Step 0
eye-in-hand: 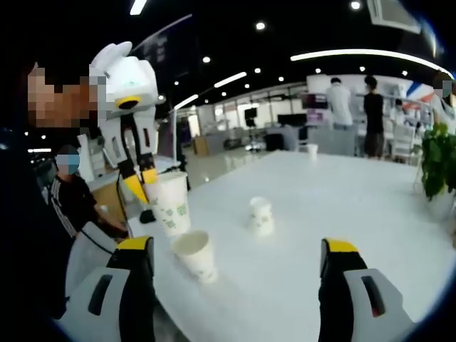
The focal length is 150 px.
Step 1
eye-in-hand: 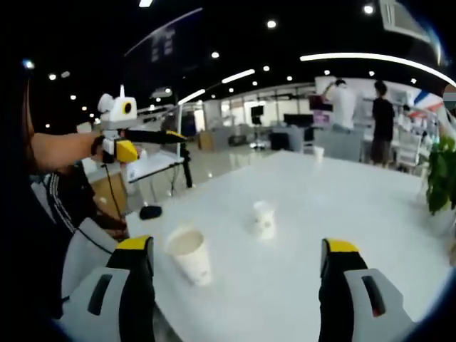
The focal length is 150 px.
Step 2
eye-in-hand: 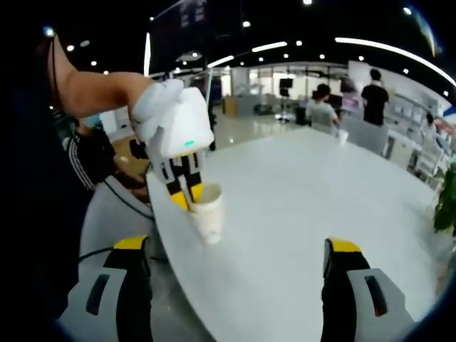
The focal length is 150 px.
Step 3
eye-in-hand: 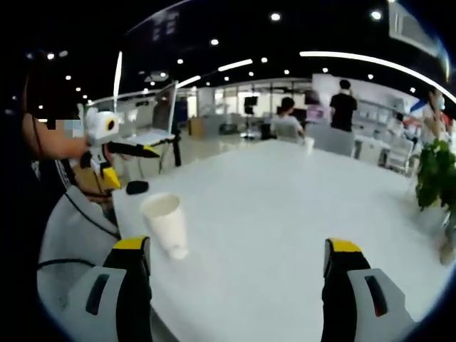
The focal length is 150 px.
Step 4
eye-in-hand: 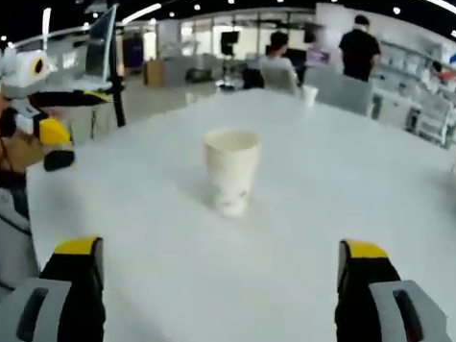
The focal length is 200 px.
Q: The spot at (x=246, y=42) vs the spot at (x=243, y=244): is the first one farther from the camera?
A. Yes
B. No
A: A
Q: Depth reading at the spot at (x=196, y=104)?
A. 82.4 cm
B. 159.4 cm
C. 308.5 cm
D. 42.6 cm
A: A
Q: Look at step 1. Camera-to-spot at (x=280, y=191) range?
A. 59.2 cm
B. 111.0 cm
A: A
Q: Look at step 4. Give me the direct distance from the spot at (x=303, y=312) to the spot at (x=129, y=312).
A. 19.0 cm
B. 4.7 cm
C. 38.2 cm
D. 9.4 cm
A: A
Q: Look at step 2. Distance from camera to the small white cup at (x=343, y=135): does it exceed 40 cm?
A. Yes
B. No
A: A
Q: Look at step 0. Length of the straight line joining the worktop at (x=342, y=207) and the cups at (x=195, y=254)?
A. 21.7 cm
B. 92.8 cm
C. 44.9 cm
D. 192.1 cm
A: C
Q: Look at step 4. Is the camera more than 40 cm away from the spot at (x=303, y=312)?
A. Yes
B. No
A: B
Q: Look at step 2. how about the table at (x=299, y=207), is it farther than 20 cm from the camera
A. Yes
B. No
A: A
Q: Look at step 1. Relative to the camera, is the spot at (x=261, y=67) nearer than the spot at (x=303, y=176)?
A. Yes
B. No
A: B
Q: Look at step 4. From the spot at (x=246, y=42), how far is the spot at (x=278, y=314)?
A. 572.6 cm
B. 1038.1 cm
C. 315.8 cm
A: A
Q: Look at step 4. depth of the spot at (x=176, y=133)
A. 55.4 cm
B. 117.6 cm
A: A
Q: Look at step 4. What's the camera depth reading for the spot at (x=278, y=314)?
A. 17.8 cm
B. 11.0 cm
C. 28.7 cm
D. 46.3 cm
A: A
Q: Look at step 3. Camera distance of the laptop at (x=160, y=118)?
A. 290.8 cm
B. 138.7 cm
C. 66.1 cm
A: C
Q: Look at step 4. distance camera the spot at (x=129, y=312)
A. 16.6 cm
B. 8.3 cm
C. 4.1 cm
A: A
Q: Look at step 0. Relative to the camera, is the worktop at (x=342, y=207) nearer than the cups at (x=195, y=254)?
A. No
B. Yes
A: A
